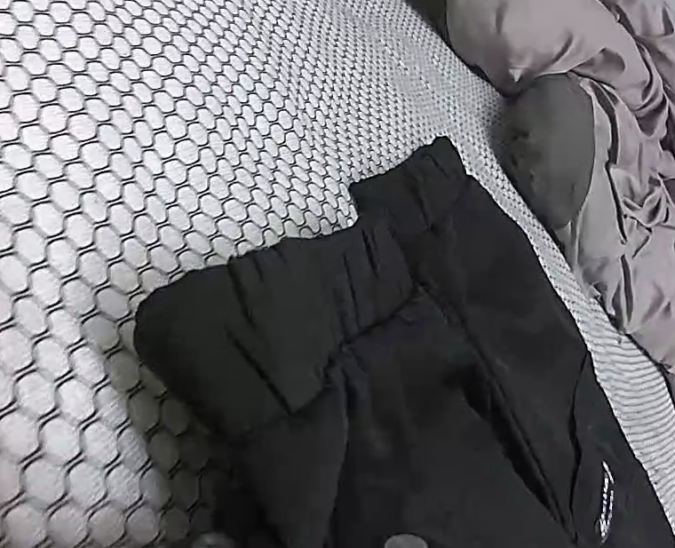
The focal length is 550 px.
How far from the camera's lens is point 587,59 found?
2.015ft

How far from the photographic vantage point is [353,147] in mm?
296

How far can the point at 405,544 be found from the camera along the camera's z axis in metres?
0.08

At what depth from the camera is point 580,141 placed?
0.53 meters

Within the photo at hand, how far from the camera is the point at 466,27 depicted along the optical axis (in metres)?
0.57

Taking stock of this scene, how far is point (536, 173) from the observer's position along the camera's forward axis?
1.719 ft

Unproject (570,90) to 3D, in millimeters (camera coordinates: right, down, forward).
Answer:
(269, -213, 567)

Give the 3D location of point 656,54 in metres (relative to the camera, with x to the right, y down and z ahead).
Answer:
(0.535, -0.371, 0.750)

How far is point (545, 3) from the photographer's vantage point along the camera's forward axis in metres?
0.57

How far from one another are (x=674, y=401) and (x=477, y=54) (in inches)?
24.42

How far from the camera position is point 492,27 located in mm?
560
